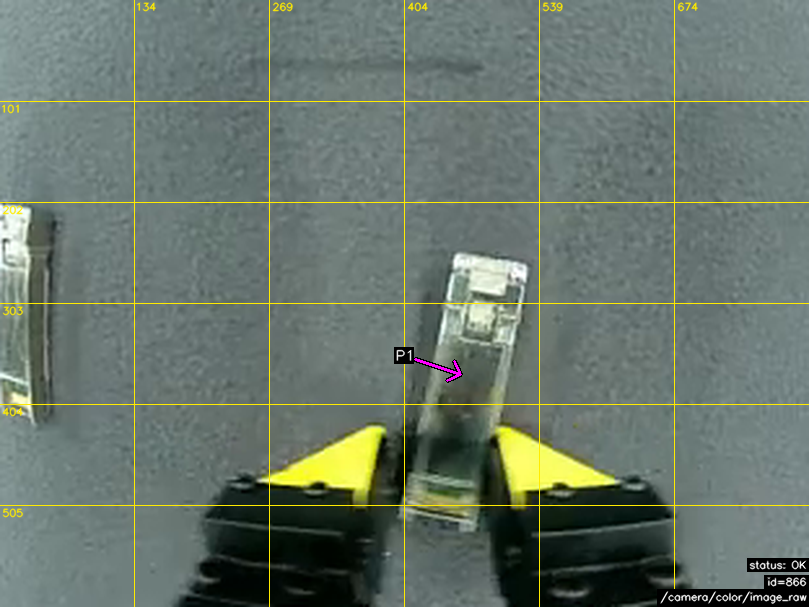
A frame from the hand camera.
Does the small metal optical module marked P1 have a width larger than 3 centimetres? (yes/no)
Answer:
no
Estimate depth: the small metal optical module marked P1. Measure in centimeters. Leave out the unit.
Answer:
10.3
